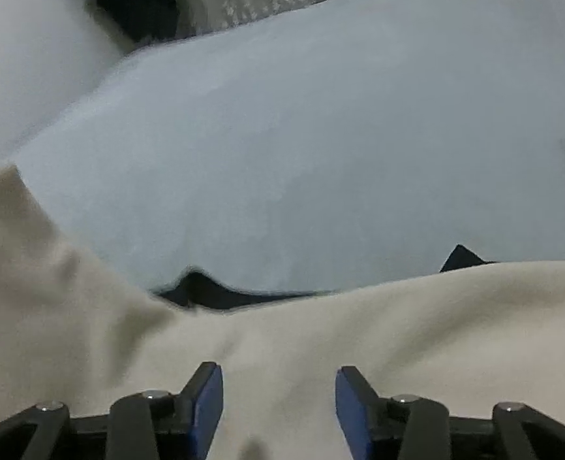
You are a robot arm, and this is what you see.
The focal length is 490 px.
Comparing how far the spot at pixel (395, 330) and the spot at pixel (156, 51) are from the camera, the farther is the spot at pixel (156, 51).
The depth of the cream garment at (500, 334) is 154 millimeters.
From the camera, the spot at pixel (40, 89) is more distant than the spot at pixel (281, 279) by 1797 millimeters.
